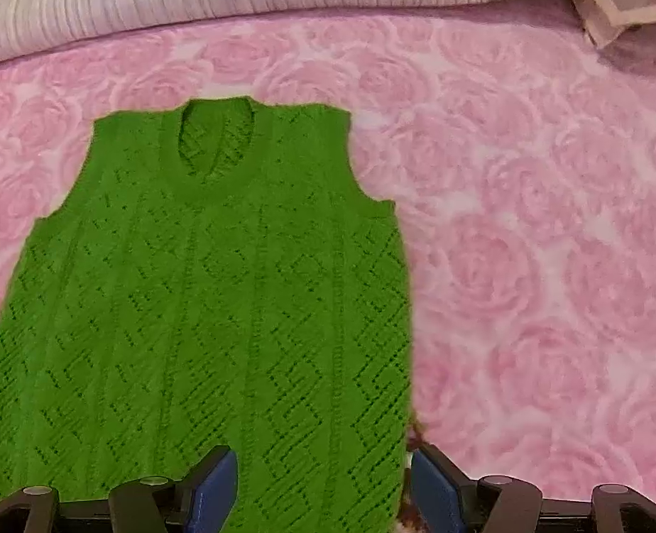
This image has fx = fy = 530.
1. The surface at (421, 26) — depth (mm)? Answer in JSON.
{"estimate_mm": 721}
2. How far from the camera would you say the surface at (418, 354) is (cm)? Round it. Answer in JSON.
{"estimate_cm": 44}
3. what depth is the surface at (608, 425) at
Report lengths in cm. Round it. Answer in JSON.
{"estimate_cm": 40}
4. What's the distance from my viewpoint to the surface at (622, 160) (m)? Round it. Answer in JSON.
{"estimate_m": 0.58}
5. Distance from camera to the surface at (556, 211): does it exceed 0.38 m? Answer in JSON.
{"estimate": true}
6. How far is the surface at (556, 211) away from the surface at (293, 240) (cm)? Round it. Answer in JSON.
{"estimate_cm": 28}
